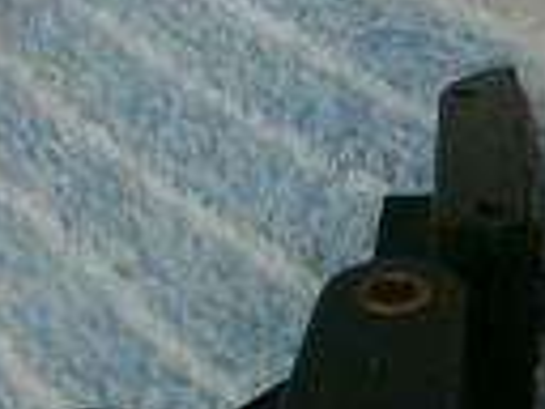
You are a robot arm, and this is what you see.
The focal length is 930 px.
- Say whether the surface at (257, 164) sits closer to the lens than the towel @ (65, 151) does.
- yes
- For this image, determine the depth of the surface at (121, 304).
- 13.0cm
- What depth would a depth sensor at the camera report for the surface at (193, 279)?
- 12.2cm
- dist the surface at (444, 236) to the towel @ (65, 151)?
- 9.3cm
